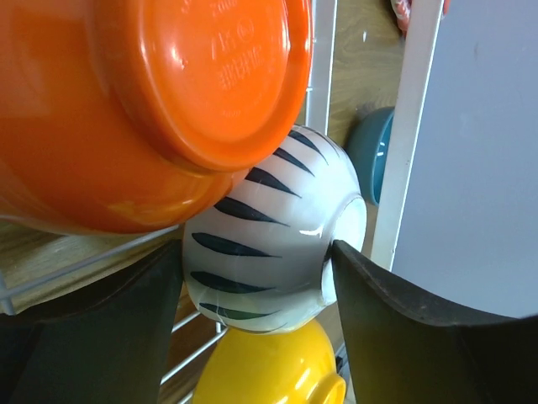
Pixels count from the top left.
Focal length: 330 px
**Would the gripper still be short of the dish rack at (421, 37) after advancing 7 inches in the direction it points?**
no

**Is the blue bowl at (366, 146) sitting left or right of the fingertips?**
right

**Need to know: does aligning with the dish rack at (421, 37) require a leftward move of the jaws?**
no

**What forward advance puts the fingertips level with the blue bowl at (366, 146), in inches? Number only.**
7.2

